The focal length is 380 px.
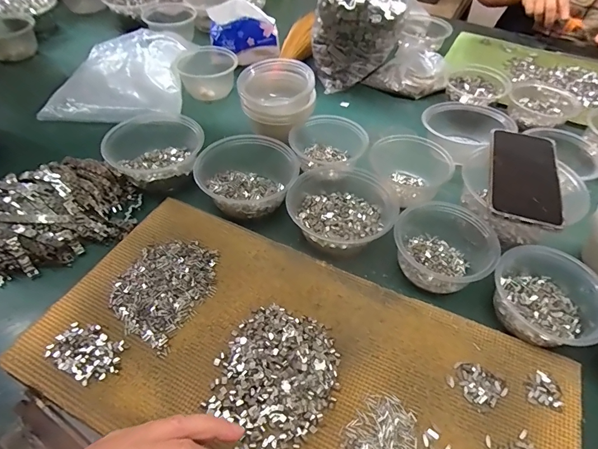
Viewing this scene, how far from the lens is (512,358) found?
1.296 ft

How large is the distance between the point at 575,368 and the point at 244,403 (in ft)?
1.105

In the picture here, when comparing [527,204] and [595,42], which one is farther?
[595,42]

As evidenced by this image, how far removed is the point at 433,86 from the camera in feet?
2.394

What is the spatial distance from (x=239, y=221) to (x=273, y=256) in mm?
75

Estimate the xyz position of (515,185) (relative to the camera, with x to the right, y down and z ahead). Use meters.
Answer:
(0.253, -0.046, 0.445)

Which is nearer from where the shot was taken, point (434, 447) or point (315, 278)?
point (434, 447)

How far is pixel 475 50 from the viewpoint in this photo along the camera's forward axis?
851 mm

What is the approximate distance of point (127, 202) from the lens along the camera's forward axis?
1.739 feet

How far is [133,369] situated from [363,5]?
64.6 centimetres

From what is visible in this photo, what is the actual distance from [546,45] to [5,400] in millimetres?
1114

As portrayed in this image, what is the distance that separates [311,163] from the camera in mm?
584

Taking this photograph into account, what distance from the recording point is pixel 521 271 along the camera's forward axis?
455 millimetres

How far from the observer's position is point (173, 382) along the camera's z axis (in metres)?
0.368

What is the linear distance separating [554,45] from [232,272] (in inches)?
34.33

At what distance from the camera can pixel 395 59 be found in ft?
2.512

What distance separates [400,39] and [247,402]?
71.7 cm

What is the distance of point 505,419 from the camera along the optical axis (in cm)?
35.5

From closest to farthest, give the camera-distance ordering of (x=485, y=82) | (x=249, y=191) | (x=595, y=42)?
(x=249, y=191) < (x=485, y=82) < (x=595, y=42)

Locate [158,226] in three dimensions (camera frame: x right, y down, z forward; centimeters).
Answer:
(-18.4, 0.3, 49.9)

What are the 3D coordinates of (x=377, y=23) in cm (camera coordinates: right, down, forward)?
(13.6, -35.0, 66.3)

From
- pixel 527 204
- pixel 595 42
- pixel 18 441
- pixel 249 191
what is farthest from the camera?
pixel 595 42

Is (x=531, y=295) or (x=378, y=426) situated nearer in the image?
(x=378, y=426)
